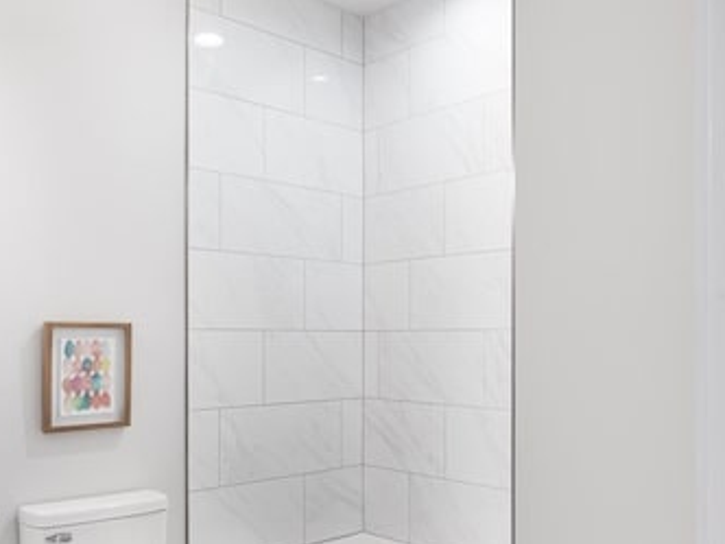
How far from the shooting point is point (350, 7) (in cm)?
334

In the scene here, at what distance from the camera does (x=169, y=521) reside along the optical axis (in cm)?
262

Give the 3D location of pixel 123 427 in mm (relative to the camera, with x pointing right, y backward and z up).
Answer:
(-817, -2524, -531)

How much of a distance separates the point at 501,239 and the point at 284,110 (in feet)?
3.31

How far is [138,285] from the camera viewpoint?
8.62 feet

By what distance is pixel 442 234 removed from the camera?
3.01 metres

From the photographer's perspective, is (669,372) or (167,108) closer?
(669,372)

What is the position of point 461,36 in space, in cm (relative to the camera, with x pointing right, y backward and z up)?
(37, -302, 88)

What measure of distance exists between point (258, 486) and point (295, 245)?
0.96 m

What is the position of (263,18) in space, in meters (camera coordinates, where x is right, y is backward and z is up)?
(-0.39, -3.06, 0.97)

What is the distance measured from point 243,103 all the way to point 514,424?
6.67 feet

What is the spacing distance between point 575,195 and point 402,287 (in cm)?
192

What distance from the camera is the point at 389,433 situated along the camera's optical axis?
10.3 feet

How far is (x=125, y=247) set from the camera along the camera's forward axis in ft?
8.55

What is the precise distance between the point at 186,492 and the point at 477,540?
3.57 feet

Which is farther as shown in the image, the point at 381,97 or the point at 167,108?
the point at 381,97

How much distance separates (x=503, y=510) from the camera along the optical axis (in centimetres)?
269

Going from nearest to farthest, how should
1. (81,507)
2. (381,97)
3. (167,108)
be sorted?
1. (81,507)
2. (167,108)
3. (381,97)

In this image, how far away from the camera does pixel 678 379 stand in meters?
1.08

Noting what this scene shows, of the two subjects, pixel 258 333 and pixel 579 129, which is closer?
pixel 579 129

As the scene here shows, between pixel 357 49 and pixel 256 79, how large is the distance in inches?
22.9

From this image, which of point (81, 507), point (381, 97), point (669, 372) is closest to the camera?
point (669, 372)

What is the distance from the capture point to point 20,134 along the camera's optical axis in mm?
2389
